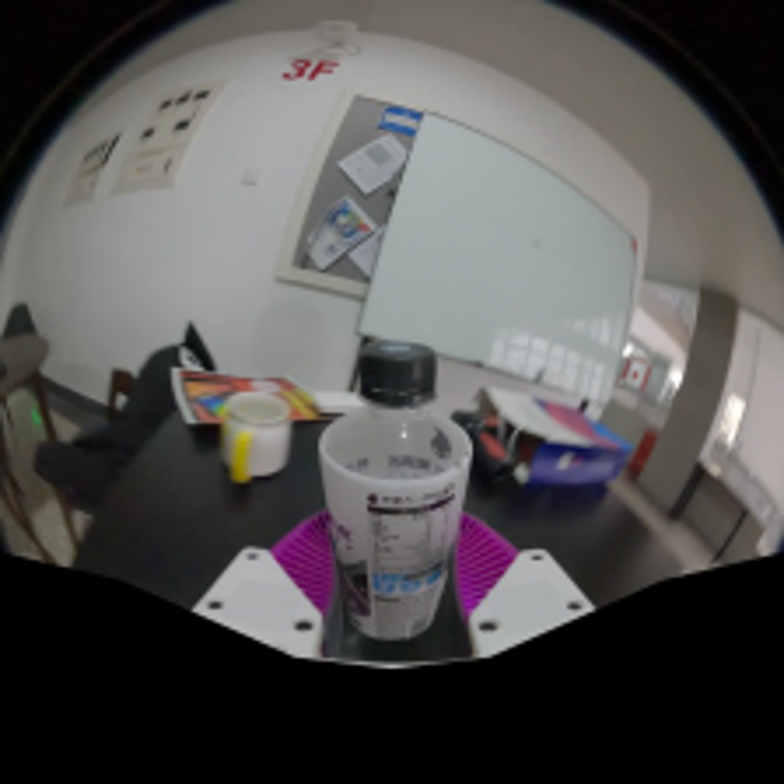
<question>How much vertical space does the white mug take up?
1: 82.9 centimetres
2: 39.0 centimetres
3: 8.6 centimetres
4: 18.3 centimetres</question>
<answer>3: 8.6 centimetres</answer>
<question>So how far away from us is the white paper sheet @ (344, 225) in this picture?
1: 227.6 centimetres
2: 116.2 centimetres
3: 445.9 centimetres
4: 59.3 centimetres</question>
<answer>2: 116.2 centimetres</answer>
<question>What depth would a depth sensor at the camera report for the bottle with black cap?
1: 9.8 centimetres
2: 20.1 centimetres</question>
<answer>1: 9.8 centimetres</answer>
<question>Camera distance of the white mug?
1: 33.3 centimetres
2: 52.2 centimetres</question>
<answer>1: 33.3 centimetres</answer>
